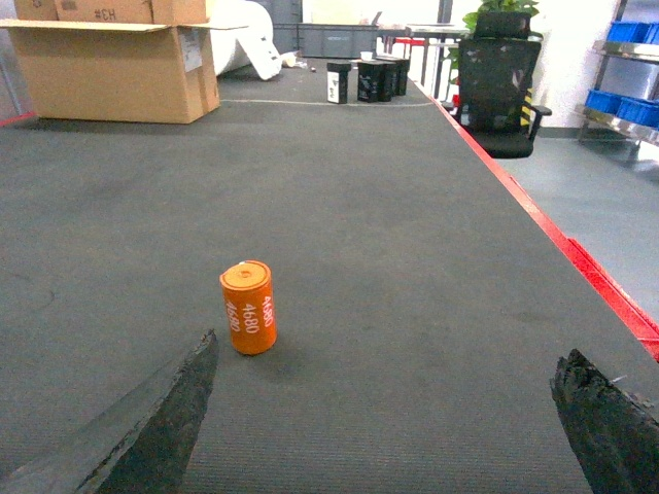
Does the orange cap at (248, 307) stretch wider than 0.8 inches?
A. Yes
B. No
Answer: A. Yes
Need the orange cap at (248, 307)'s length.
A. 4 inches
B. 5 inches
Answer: A. 4 inches
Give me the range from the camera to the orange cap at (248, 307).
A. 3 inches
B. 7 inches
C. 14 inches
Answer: C. 14 inches
